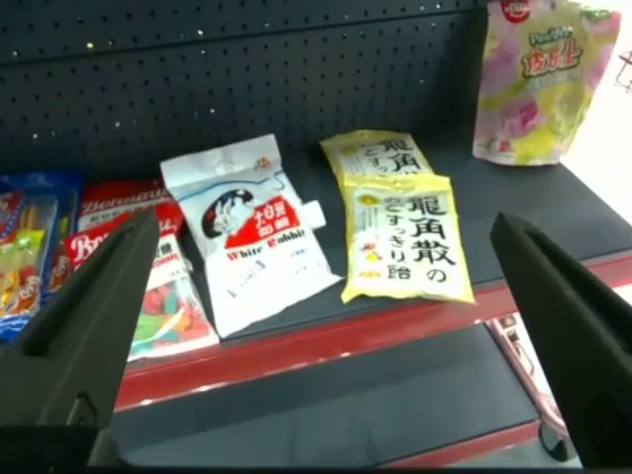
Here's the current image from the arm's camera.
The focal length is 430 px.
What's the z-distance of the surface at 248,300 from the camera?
That's 42.7 cm.

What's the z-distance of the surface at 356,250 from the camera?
That's 46.9 cm.

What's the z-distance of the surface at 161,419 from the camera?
That's 74.0 cm.

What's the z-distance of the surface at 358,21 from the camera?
That's 52.9 cm.

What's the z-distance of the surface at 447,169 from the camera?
That's 60.9 cm.

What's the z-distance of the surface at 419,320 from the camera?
That's 45.4 cm.

